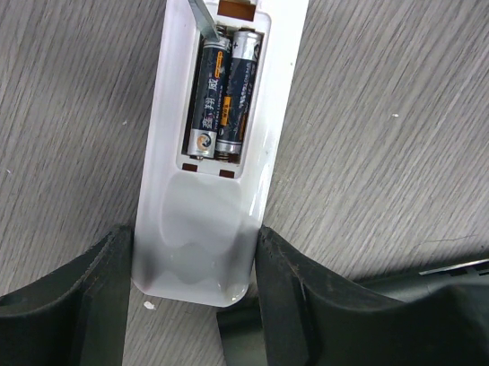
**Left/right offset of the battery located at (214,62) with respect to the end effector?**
right by 0.008 meters

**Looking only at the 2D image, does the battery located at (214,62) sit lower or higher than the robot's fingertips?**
higher

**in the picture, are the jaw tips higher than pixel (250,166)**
no

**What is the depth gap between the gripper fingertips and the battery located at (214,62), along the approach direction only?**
~0.029 meters

